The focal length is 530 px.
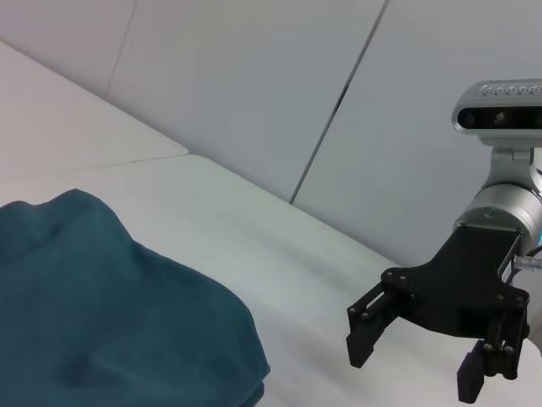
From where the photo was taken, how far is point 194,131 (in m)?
0.915

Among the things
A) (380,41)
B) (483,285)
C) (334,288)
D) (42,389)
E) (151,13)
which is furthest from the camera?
(151,13)

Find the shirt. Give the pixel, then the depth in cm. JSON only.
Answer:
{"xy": [98, 317], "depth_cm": 38.7}

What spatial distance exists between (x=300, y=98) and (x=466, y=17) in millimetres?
257

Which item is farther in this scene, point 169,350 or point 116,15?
point 116,15

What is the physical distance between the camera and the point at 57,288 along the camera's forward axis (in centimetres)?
39.6

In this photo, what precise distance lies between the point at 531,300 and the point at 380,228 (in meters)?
0.237

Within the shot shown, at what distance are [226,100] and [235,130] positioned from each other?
5.1cm

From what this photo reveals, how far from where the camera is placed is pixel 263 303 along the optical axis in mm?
526

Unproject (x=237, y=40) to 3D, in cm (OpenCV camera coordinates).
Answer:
(-5.3, -26.0, 85.9)

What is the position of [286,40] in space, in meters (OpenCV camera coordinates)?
(0.024, -0.252, 0.831)

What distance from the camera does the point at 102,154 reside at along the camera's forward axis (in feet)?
2.315

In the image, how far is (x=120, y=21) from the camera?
3.031 feet

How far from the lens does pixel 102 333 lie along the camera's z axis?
375 mm

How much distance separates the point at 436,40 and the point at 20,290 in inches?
24.80

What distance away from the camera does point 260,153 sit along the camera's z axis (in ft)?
2.893

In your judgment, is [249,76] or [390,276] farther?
[249,76]

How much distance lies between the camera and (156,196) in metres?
0.657
